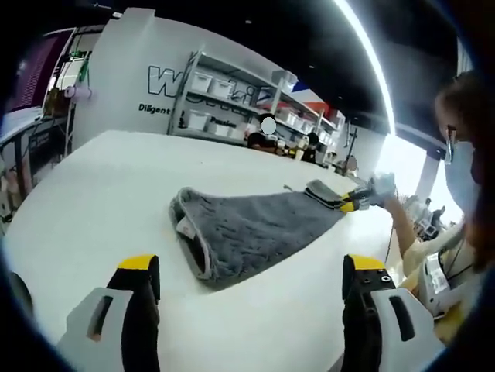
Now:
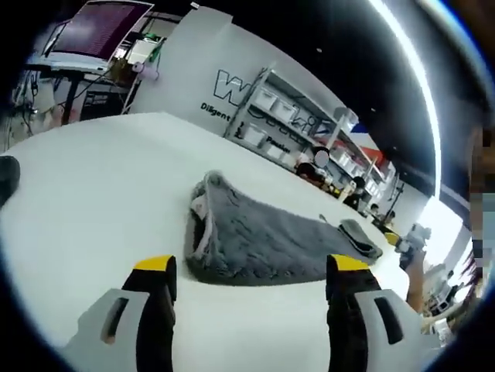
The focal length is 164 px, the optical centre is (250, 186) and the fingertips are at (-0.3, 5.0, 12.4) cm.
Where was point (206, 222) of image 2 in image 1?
[200, 243]
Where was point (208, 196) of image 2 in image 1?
[189, 216]
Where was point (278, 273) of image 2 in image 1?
[270, 257]
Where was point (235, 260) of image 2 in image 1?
[236, 263]
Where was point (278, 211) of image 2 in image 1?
[250, 199]
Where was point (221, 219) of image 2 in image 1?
[207, 231]
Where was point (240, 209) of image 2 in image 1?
[217, 213]
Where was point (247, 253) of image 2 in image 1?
[240, 252]
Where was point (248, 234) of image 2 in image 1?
[233, 234]
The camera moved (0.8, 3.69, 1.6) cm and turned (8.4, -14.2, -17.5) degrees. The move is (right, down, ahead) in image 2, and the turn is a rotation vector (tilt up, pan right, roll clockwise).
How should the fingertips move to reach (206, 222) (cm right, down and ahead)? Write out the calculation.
Match in image 1: (200, 243)
Lens distortion: too large to triangulate
Estimated depth ≈ 15.3 cm
Right of the camera ≈ -4.3 cm
Down from the camera ≈ 3.5 cm
Offset = (right, down, depth) - fingertips = (-4.3, 3.5, 15.3) - (-0.3, 5.0, 12.4) = (-4.0, -1.5, 2.9) cm
Would the fingertips close on that exact spot? no
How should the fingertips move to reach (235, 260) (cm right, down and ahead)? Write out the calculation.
Match in image 1: (236, 263)
Lens distortion: small
Without the rotation = (236, 263) rotated by (-8.4, 14.2, 17.5) degrees = (249, 291)
Shift in y = 291 - 260 = 31 px
Pixels from centre = 291 - 186 = 105 px
Depth = (focal length · move down - pixels from centre · move ahead) / shift = (164 · 3.69 - 105 · 1.6) / 31 = (605.16 - 168) / 31 = 437.16 / 31 = 14.1 cm
Right of the camera ≈ -1.4 cm
Down from the camera ≈ 6.8 cm
Offset = (right, down, depth) - fingertips = (-1.4, 6.8, 14.1) - (-0.3, 5.0, 12.4) = (-1.1, 1.8, 1.7) cm
Would the fingertips close on that exact spot? no
